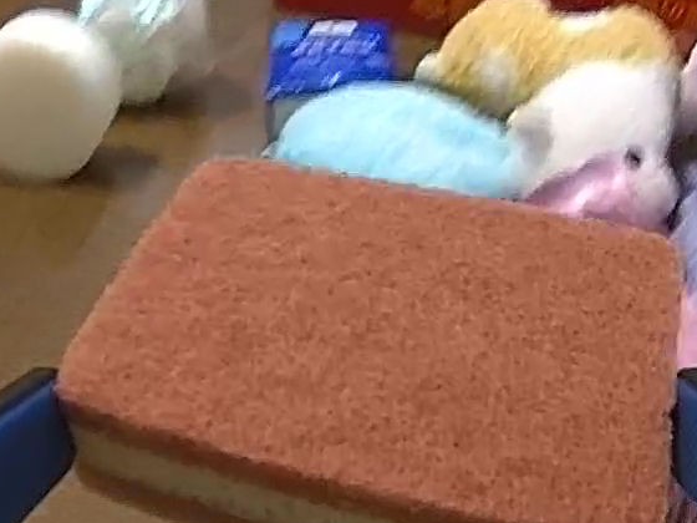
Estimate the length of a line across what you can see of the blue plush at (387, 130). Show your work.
Actual size ≈ 8.4 cm
Edges: (290, 114), (522, 153)
Size in pixels = √((522 - 290)² + (153 - 114)²) = 235 px
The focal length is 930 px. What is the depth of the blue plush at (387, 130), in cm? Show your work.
Depth = focal length × actual size / size in pixels = 930 × 8.4 / 235 = 33.2 cm
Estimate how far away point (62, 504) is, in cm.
21.3
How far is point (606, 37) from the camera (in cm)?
35.8
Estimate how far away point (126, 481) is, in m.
0.128
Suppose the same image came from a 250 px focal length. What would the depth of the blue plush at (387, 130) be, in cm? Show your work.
Depth = focal length × actual size / size in pixels = 250 × 8.4 / 235 = 8.9 cm
